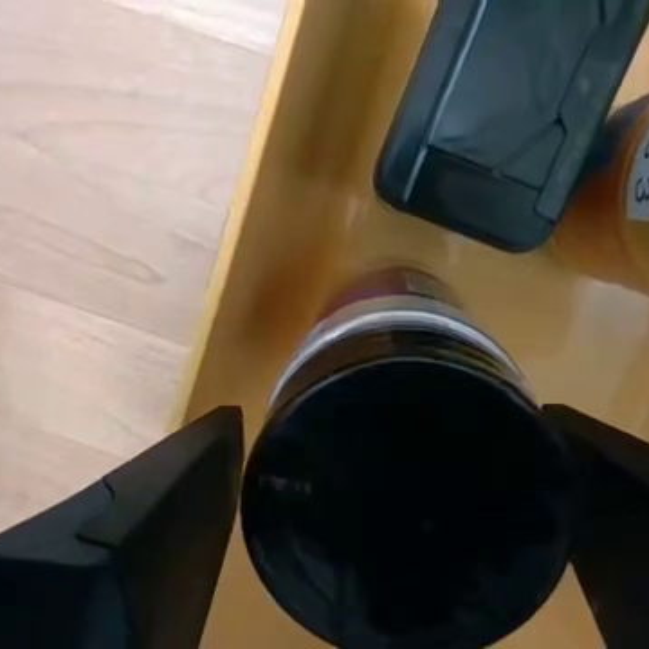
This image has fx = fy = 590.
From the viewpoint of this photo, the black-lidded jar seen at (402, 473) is 79 mm away.
